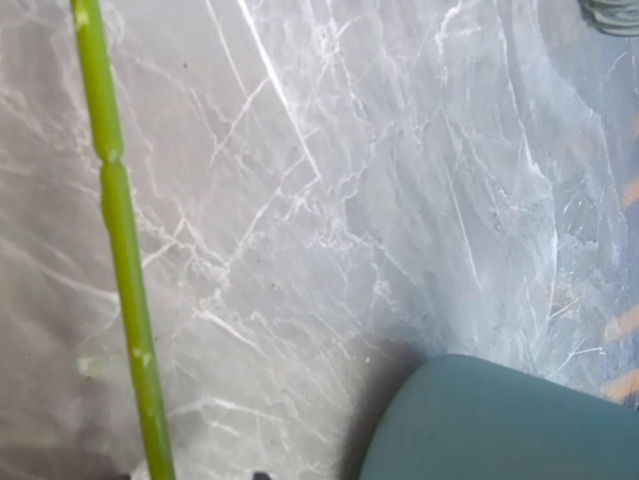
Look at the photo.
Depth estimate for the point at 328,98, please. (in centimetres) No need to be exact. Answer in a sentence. The distance from the camera to the point at 328,98 is 13 cm.
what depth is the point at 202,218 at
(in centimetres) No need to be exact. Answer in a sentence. Measured from the camera, the point at 202,218 is 10 cm away.
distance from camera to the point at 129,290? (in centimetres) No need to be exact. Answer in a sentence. The point at 129,290 appears at a camera distance of 8 cm.
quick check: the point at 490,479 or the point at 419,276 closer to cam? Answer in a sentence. Out of the point at 490,479 and the point at 419,276, closest to the camera is the point at 490,479.
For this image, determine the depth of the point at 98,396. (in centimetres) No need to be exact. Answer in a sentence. Seen from the camera, the point at 98,396 lies at a depth of 8 cm.
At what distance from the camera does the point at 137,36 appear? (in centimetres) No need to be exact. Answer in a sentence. The depth of the point at 137,36 is 8 cm.
